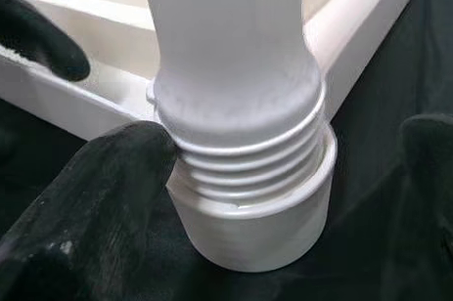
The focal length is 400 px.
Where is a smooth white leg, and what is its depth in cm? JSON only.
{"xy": [239, 90], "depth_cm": 8.5}
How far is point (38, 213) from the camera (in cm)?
6.1
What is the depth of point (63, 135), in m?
0.180
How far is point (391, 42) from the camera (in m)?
0.225
